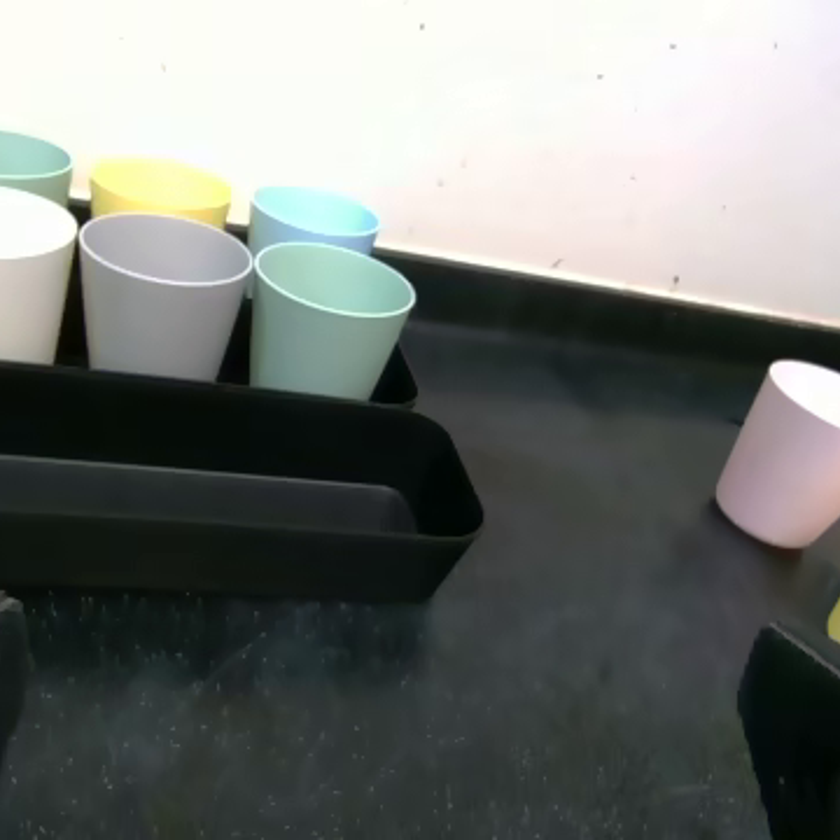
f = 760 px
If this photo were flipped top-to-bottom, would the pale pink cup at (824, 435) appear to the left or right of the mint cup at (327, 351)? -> Right.
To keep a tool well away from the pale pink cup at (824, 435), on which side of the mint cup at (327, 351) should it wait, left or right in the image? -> Left.
